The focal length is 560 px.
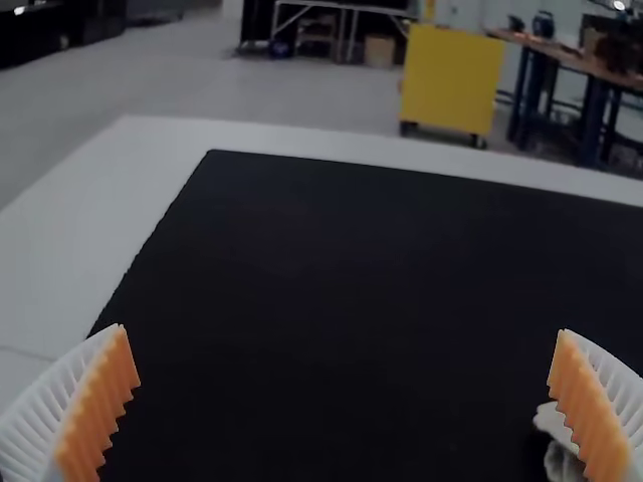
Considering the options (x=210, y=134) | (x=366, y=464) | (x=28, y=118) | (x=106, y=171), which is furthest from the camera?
(x=28, y=118)

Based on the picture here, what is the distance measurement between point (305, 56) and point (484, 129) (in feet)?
14.031

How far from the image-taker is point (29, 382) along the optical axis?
0.351 meters

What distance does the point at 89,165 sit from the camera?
2.583 ft

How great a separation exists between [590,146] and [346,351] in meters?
3.390

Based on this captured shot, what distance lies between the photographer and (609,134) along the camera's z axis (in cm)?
446.3

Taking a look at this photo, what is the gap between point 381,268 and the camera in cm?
58.5

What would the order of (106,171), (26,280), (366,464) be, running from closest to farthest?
(366,464), (26,280), (106,171)

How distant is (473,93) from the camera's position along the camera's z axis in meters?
3.854

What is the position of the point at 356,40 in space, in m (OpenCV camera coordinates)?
(0.140, -3.073, 7.599)

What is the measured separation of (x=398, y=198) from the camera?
0.778 metres

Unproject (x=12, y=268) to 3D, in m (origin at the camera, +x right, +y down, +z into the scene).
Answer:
(-0.358, 0.019, 0.491)

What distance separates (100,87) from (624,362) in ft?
18.288

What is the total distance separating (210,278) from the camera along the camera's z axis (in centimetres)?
52.5

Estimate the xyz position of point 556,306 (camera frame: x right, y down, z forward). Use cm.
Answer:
(22.3, 5.9, 55.3)

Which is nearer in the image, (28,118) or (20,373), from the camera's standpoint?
(20,373)

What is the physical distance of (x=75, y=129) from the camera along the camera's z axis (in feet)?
11.981

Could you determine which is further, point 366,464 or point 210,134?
point 210,134

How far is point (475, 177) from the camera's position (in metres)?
0.945

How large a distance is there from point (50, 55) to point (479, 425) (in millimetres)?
8656

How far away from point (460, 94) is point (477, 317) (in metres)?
3.647

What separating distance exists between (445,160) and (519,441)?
73.1cm

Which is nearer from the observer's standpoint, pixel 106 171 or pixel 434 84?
pixel 106 171
